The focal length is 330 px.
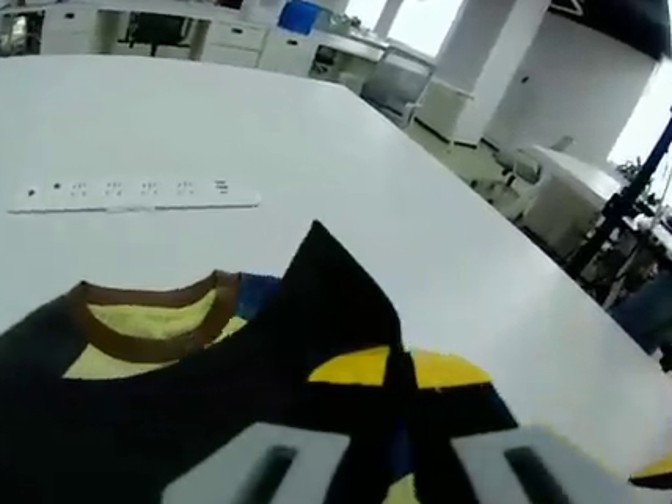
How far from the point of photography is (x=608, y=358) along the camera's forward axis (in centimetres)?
31.9

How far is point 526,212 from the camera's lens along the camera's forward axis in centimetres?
225.0

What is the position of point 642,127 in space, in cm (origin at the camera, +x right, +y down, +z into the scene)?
(396.4, -153.0, 269.3)

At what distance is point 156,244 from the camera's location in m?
0.264

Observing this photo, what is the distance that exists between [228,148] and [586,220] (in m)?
2.310

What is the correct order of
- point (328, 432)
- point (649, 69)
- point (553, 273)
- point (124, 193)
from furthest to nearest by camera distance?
1. point (649, 69)
2. point (553, 273)
3. point (124, 193)
4. point (328, 432)

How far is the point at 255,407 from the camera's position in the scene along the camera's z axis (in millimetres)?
180

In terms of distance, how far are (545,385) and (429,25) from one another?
612.6 centimetres

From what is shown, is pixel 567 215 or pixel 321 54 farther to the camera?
pixel 321 54

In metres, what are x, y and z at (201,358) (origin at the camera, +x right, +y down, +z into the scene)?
(-0.090, 0.071, 0.198)

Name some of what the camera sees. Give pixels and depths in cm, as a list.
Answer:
- white power strip [135,195]: 29.6 cm
- brown collar [148,321]: 20.5 cm

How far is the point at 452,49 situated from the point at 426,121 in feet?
3.823

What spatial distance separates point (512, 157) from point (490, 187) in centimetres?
39.1

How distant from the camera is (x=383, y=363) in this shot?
0.101 meters

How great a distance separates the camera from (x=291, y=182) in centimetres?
41.3

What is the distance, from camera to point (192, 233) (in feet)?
0.956

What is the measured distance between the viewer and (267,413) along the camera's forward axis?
17.8 cm

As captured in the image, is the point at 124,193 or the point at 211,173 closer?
the point at 124,193
